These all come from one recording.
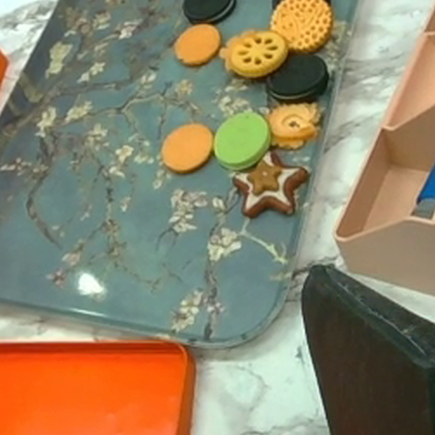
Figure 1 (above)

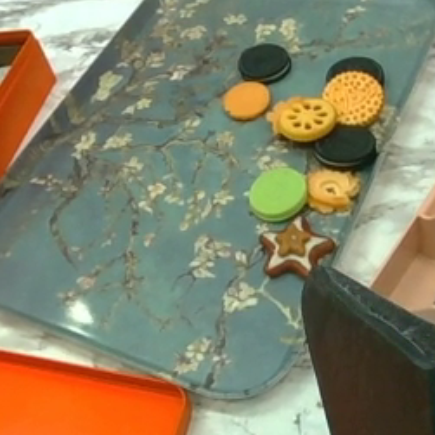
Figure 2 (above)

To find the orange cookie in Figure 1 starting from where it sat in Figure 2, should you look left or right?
left
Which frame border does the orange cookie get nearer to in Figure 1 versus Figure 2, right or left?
left
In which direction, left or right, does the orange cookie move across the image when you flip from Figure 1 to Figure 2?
right
